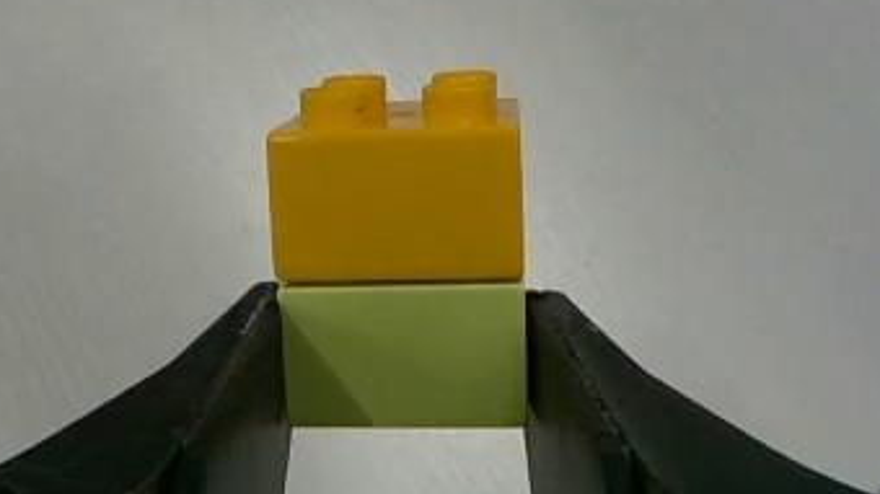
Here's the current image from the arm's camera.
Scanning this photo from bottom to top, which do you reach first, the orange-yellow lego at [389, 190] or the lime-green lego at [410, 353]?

The lime-green lego.

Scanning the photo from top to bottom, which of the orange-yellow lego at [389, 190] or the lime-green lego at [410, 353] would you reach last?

The lime-green lego.

